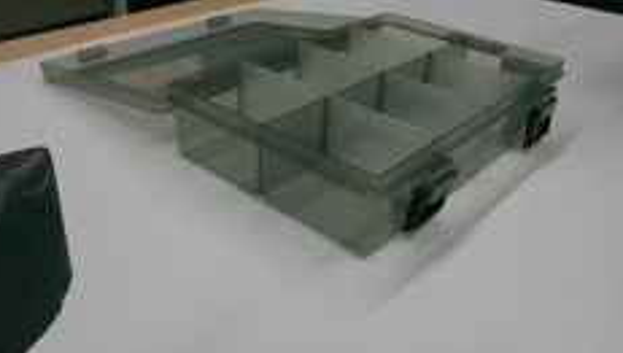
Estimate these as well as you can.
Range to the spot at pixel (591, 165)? 33.3cm
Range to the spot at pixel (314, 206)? 26.3cm
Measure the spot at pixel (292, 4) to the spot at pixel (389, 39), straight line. 25.0cm
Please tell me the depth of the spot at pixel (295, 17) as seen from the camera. 51.1cm
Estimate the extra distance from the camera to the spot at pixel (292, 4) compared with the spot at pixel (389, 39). 22.4cm
